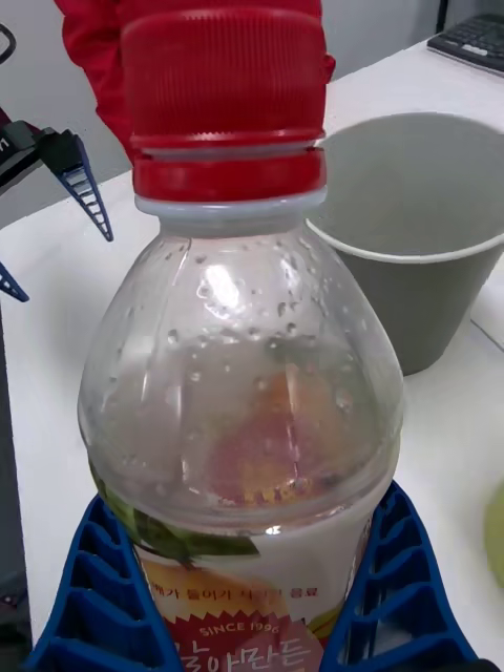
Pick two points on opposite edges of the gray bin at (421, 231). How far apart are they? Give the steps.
Physical size ≈ 28.2 cm
Opposite edges: (405, 113), (405, 375)
Size in pixels = 375 - 113 = 262 px
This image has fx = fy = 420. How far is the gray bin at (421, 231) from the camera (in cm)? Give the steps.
Depth = focal length × physical size / size in pixels = 420 × 28.2 / 262 = 45.2 cm
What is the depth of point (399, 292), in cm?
34.1
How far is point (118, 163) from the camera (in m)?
1.031
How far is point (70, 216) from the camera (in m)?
0.801
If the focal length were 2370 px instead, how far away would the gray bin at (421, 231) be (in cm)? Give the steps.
Depth = focal length × physical size / size in pixels = 2370 × 28.2 / 262 = 255.1 cm
